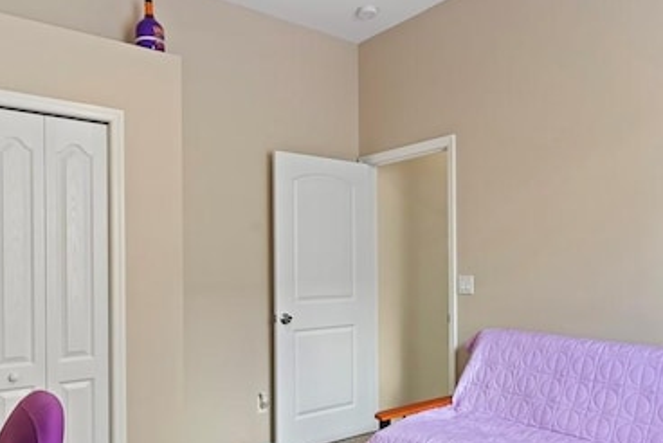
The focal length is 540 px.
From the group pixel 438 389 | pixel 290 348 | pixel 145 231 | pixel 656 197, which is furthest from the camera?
pixel 438 389

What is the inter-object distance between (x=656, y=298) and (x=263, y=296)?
2.22 metres

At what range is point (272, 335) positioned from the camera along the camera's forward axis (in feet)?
11.6

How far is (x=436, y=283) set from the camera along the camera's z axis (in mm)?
4227

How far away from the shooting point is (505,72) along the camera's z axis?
309cm

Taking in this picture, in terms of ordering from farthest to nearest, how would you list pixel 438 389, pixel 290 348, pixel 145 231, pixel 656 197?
pixel 438 389
pixel 290 348
pixel 145 231
pixel 656 197

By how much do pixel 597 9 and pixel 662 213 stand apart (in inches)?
41.1

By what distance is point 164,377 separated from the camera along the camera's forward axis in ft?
9.29

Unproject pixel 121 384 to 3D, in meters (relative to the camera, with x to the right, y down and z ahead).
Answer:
(-1.04, 0.81, 2.67)

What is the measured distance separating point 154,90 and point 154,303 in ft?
3.65

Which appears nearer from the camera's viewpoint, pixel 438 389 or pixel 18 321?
pixel 18 321

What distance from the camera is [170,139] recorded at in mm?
2962

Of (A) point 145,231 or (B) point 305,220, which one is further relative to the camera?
(B) point 305,220

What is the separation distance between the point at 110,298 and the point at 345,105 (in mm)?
2201

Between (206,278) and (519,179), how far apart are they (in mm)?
1913

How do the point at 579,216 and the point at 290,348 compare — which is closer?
the point at 579,216

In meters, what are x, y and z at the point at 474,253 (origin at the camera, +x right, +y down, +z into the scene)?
(0.85, 0.19, 3.18)

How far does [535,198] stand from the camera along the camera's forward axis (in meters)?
2.89

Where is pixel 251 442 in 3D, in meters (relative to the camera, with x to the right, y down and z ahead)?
(-0.51, 1.42, 3.41)

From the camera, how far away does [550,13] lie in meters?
2.89

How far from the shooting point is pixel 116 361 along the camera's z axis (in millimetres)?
2673

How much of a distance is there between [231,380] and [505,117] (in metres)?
2.27

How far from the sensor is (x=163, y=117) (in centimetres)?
295
